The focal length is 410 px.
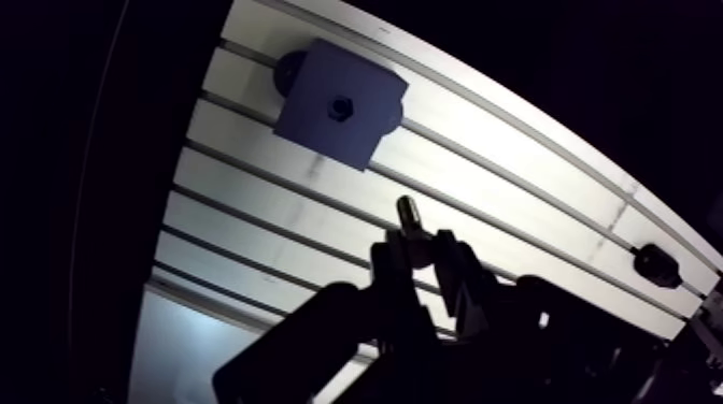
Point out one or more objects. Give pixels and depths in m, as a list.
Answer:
- blue square block (355, 134): 0.297 m

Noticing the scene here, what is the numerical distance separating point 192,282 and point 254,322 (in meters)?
0.09

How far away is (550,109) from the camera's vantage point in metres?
0.36

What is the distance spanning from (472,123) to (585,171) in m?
0.15

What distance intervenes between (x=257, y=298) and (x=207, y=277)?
0.200 ft

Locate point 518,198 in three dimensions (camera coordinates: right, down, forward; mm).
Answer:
(177, -8, 400)

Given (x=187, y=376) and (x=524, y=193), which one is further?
(x=187, y=376)

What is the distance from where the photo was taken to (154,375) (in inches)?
19.27

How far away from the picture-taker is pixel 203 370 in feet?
1.58

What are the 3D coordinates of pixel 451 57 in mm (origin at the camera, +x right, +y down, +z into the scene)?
(93, -132, 341)

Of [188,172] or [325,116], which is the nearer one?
[325,116]

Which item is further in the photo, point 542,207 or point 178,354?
point 178,354

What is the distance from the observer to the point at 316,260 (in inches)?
16.77

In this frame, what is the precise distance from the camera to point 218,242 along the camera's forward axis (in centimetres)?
41.4

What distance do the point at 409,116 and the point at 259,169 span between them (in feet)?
0.48

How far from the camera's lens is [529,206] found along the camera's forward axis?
0.41 m

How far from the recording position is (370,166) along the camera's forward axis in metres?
0.39

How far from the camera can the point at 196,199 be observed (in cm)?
39.6
